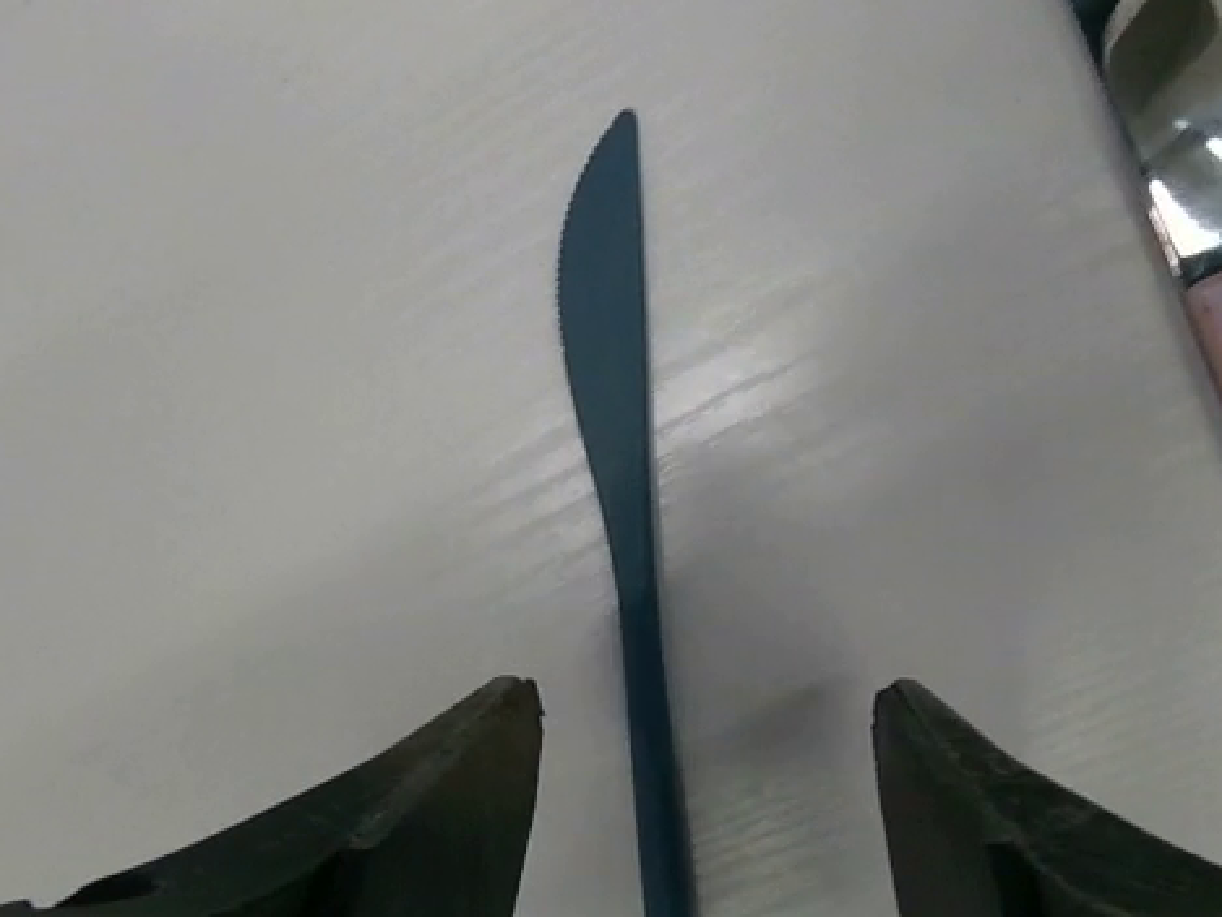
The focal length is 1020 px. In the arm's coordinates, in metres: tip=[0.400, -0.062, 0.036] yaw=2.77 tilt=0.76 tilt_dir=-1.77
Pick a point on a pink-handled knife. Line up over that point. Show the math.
Pink-handled knife: pixel (1165, 66)
Spot straight below the gripper: (728, 655)
Error right in the picture ≈ 0.064 m
Error up in the picture ≈ 0.088 m
Picture right, in the arm's axes = (cos(yaw), sin(yaw)) = (cos(2.77), sin(2.77)) = (-0.932, 0.363)
Picture up, in the arm's axes = (-sin(yaw), cos(yaw)) = (-0.363, -0.932)
Move = error right * picture right + error up * picture up = 0.064 * (-0.932, 0.363) + 0.088 * (-0.363, -0.932) = (-0.092, -0.059) m
Goal = tip + move = (0.400, -0.062) + (-0.092, -0.059) = (0.308, -0.121) m
Length of the move = sqrt((-0.092)^2 + (-0.059)^2) = 0.109 m
Lined up already (within 0.02 m)? 0.109 >= 0.02, so no
